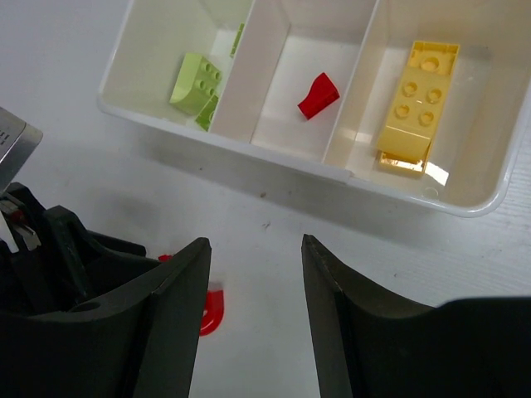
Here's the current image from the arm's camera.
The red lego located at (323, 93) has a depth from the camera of 25.3 centimeters.
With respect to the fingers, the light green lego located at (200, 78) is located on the left.
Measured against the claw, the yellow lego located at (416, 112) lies right.
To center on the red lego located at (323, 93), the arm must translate right.
